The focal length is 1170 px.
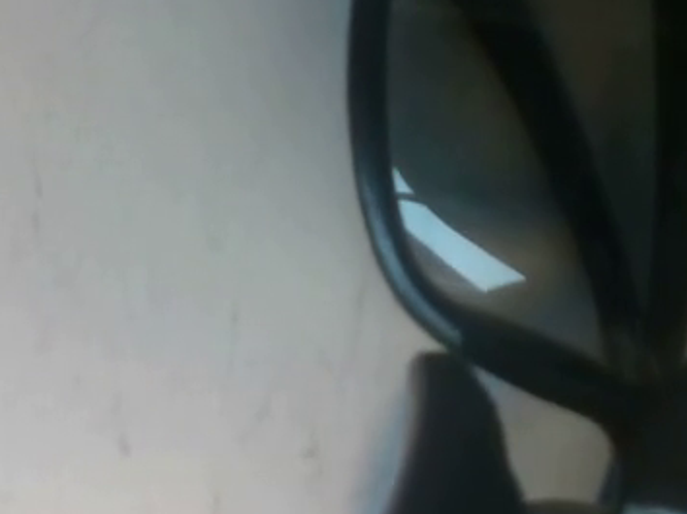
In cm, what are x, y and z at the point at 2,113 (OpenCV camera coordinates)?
(-4.4, -1.8, 14.8)

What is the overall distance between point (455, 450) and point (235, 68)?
72mm

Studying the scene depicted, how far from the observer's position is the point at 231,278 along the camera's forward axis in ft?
0.515

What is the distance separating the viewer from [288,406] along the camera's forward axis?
160 mm

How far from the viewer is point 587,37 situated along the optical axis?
0.466 feet

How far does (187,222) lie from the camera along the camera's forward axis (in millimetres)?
155

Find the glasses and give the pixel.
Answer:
[581,70]

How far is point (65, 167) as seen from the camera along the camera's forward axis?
15.1 centimetres

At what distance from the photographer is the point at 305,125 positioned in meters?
0.152

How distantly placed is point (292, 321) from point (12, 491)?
0.045 metres

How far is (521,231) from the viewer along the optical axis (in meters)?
0.145

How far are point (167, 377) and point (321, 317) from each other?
0.89 inches

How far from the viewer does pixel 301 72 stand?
0.151 m

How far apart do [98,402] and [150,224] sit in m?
0.026

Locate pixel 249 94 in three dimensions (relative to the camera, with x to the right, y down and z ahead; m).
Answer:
(-0.012, -0.021, 0.152)
